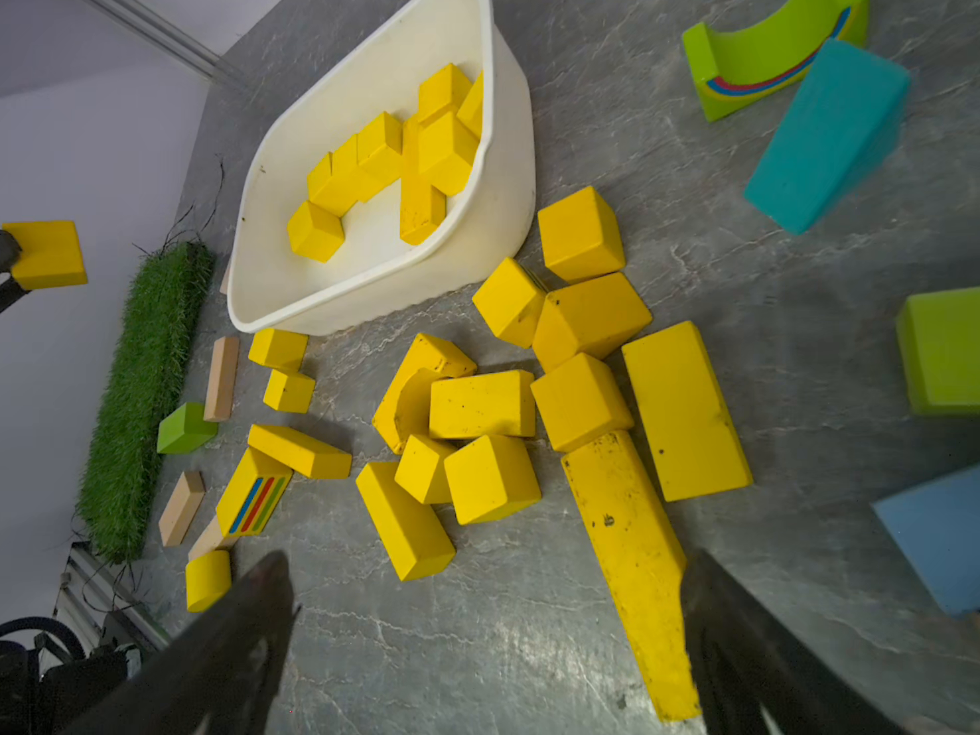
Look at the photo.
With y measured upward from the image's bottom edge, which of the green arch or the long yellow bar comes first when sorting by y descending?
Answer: The green arch
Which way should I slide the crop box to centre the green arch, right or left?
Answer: Right
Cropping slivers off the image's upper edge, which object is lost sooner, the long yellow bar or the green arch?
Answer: The green arch
